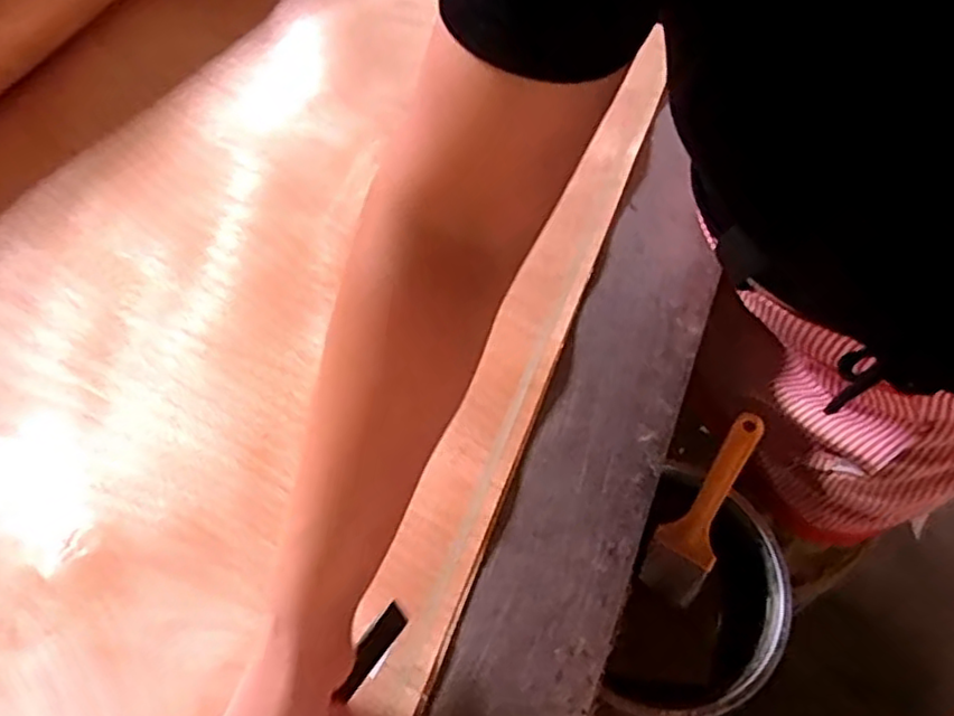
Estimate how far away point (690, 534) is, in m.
0.55
